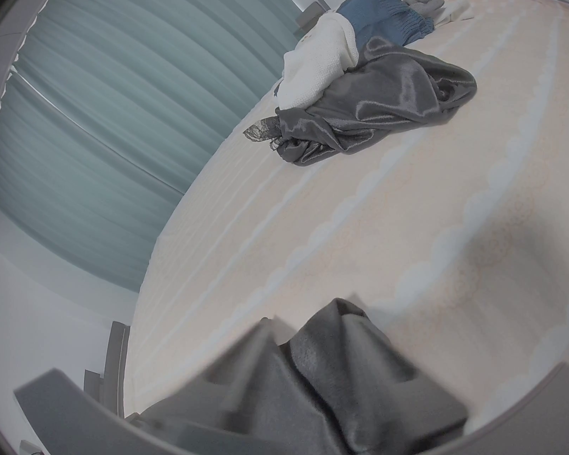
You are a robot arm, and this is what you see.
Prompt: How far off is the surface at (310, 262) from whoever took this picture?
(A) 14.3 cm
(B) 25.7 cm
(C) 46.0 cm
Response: A

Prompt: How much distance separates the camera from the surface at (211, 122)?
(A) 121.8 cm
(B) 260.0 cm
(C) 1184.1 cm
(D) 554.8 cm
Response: A

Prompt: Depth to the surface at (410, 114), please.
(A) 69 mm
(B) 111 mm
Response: B

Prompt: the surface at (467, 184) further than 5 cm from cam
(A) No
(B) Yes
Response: B

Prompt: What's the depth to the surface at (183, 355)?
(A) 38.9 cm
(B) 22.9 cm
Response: B

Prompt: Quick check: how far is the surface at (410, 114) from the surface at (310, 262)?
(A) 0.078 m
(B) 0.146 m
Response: B

